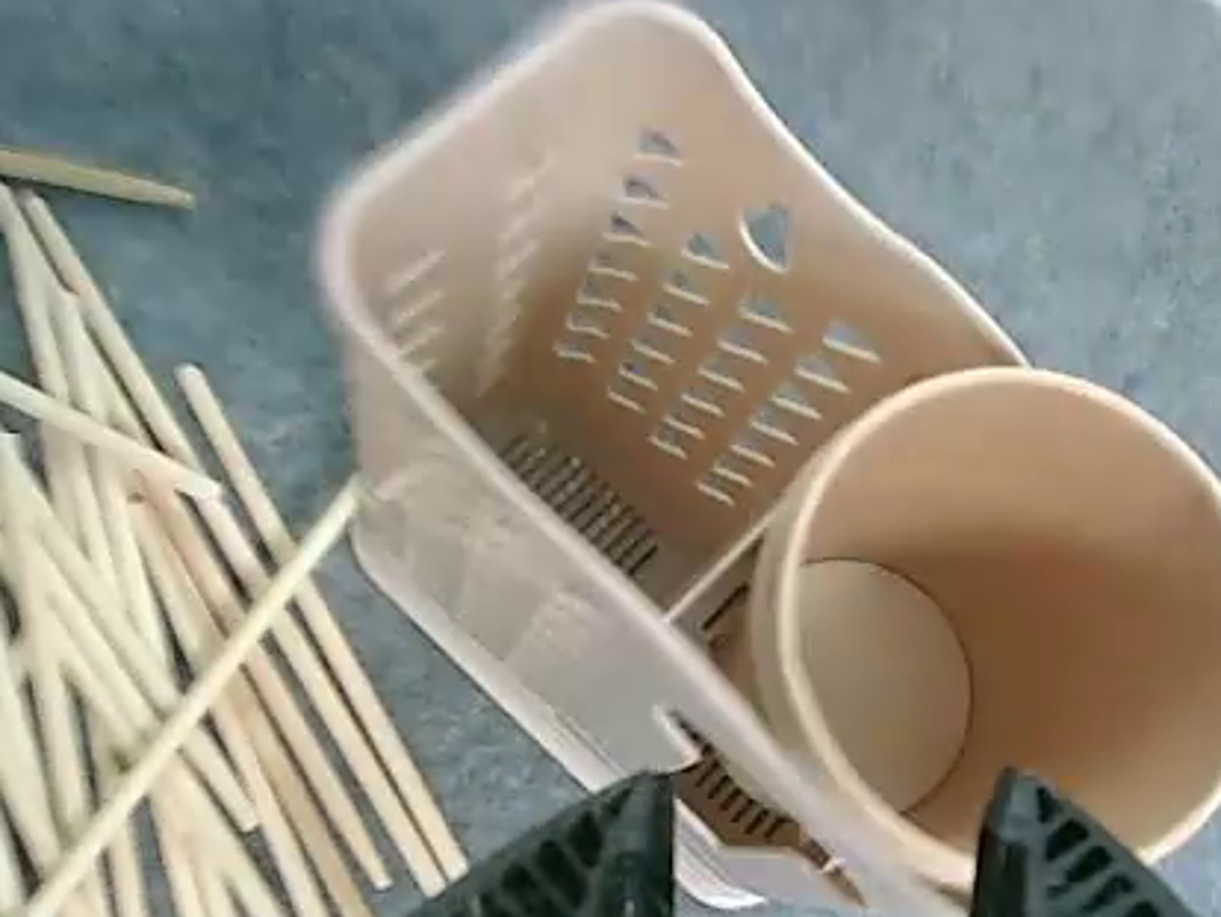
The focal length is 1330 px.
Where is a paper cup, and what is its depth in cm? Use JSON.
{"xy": [1007, 576], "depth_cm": 25.6}
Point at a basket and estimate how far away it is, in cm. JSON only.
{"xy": [614, 305], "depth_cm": 28.4}
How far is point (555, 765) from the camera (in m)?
0.33
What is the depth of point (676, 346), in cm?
28.2
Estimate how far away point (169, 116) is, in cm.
33.7
